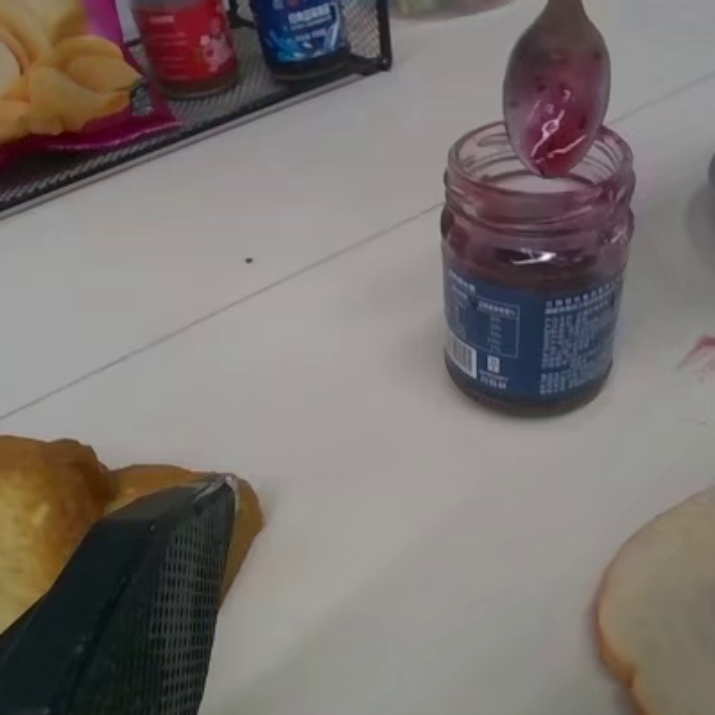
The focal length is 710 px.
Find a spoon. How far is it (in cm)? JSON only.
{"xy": [556, 81], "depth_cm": 17.7}
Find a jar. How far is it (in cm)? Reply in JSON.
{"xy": [536, 246], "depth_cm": 18.8}
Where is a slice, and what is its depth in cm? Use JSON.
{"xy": [680, 640], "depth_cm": 16.3}
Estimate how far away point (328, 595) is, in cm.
19.1
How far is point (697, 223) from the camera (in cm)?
31.2
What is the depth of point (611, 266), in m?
0.20
